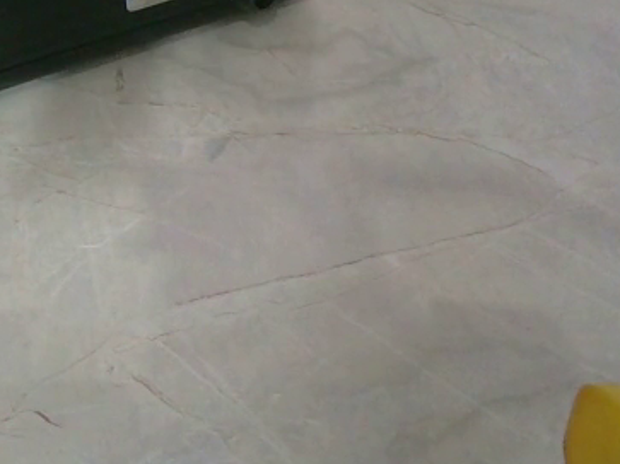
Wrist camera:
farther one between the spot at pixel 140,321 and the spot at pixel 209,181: spot at pixel 209,181
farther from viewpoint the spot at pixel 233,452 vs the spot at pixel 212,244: spot at pixel 212,244
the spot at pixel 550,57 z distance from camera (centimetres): 24.8
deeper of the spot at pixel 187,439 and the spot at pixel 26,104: spot at pixel 26,104
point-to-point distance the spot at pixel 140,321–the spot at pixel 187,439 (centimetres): 3.1
